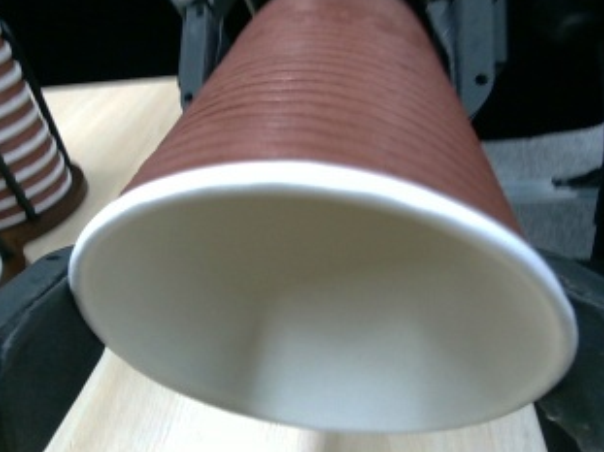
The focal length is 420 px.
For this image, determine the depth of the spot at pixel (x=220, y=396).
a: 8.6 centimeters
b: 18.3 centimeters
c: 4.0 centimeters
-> a: 8.6 centimeters
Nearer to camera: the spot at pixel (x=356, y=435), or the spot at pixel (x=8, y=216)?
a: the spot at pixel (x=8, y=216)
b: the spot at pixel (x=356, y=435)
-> b: the spot at pixel (x=356, y=435)
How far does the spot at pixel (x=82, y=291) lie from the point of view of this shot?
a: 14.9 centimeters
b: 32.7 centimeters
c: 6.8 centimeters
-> c: 6.8 centimeters
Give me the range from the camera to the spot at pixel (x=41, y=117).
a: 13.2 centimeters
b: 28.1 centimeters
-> b: 28.1 centimeters
